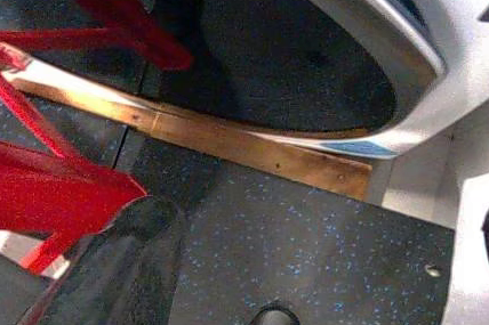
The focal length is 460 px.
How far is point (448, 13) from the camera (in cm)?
23.0
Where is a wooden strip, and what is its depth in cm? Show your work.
Position in the image: (337, 175)
Edges: (6, 71), (366, 183)
Apparent size = √((366 − 6)² + (183 − 71)²) = 377 px
Actual size ≈ 59.6 cm
Depth = focal length × actual size / apparent size = 460 × 59.6 / 377 = 72.7 cm
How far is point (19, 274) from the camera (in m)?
0.424
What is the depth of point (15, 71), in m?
0.736
